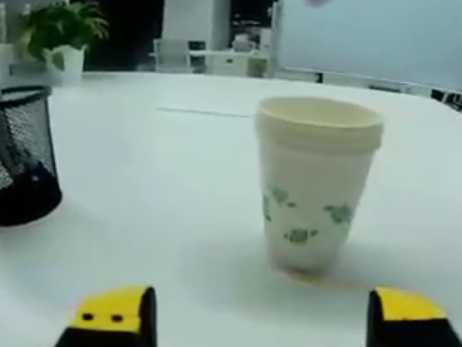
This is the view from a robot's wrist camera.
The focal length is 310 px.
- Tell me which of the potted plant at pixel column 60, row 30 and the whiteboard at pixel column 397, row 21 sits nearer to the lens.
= potted plant
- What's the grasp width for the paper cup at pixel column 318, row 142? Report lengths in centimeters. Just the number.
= 5.5
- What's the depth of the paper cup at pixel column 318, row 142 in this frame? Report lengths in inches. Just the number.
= 5.6
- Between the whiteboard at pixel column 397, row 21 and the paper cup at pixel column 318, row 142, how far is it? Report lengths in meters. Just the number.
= 1.256
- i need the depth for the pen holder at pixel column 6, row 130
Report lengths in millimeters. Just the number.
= 167
